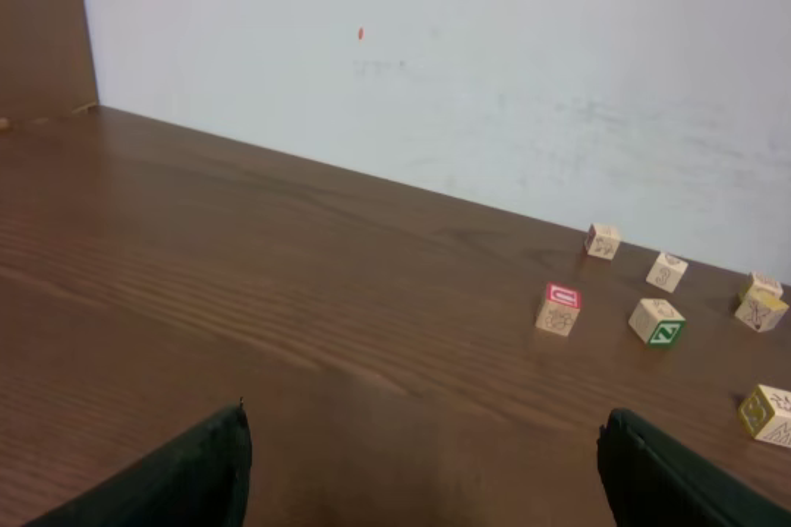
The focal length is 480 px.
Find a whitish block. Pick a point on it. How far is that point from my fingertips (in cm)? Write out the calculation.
Where the fingertips would meet: at (422, 432), depth ≈ 9.5 cm
Whitish block: at (558, 312), depth ≈ 40.8 cm
Ahead = object depth − fingertip depth = 40.8 − 9.5 = 31.3 cm
Right of the fingertips ≈ 11.4 cm
Down from the fingertips ≈ 0.8 cm
Straight-line distance = √(ahead² + right² + down²) = √(31.3² + 11.4² + 0.8²) = 33.3 cm
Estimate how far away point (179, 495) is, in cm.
6.9
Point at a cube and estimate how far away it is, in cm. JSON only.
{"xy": [777, 417], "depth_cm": 33.8}
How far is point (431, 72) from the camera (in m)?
0.550
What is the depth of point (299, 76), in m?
0.582
